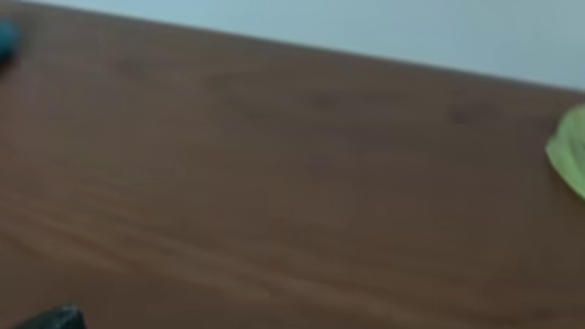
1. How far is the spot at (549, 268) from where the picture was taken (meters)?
Around 0.427 meters.
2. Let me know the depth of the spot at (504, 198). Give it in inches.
Around 19.2 inches.
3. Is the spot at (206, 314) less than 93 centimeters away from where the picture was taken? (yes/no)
Yes.
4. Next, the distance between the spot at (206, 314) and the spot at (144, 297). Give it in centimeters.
Around 4.2 centimeters.
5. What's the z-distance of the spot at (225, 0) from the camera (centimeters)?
Around 71.6 centimeters.
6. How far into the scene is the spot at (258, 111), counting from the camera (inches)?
Around 23.1 inches.
